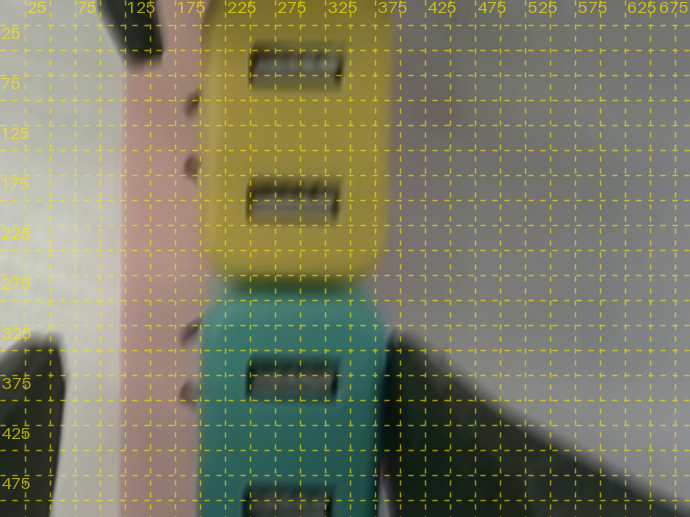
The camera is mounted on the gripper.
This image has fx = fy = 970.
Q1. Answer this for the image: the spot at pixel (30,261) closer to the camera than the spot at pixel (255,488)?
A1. no

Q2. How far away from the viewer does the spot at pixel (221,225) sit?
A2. 13.0 centimetres

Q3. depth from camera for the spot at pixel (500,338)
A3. 20.9 centimetres

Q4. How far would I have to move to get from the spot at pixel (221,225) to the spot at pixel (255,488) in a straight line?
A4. 3.7 centimetres

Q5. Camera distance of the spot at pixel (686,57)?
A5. 20.5 centimetres

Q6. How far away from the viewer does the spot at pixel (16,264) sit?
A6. 20.0 centimetres

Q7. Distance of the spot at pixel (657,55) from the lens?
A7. 20.4 centimetres

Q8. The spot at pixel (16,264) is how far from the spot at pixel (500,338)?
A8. 10.3 centimetres

